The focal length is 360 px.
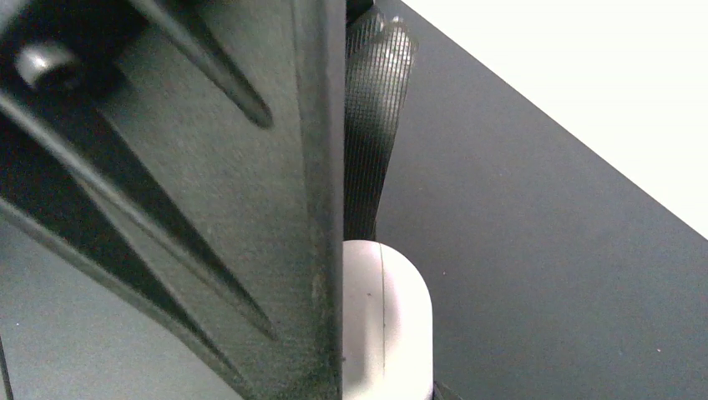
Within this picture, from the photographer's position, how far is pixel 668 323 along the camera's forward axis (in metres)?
0.386

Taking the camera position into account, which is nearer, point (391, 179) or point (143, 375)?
point (143, 375)

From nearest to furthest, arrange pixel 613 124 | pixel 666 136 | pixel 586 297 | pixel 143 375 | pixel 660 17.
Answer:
pixel 143 375, pixel 586 297, pixel 660 17, pixel 666 136, pixel 613 124

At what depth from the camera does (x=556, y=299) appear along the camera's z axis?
1.242ft

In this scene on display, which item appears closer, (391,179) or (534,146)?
(391,179)

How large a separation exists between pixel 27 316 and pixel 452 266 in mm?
373

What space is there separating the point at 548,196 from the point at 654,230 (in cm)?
15.0

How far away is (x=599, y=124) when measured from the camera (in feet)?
1.818

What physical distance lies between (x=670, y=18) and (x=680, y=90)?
0.090 meters

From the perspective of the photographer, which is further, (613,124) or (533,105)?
(533,105)

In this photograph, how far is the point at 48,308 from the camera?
0.285 m

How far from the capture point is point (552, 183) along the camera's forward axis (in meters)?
0.485

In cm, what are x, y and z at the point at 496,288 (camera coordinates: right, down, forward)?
(15.1, 9.1, 37.2)

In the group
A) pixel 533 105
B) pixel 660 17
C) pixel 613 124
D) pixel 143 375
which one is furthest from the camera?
pixel 533 105

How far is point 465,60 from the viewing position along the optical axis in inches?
25.08

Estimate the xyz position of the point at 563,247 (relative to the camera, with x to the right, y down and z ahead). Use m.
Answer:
(0.253, 0.054, 0.424)

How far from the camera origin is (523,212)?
17.45 inches

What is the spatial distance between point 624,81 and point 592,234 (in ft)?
0.783

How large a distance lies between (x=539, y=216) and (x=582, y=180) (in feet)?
0.385

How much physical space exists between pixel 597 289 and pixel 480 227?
14.1 centimetres

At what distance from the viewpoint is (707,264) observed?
0.451 meters

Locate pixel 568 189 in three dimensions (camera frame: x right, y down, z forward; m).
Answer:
(0.296, -0.016, 0.486)

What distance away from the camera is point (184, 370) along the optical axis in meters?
0.277
